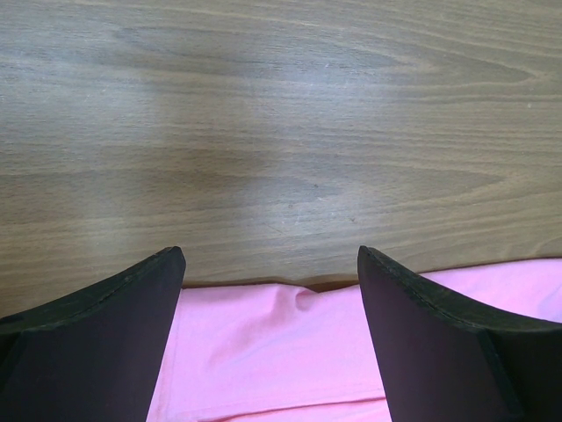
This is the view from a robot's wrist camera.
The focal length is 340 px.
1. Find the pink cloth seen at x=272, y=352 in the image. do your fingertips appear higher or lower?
Higher
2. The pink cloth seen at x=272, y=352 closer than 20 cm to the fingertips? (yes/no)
Yes
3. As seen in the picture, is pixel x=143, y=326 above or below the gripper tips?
Below
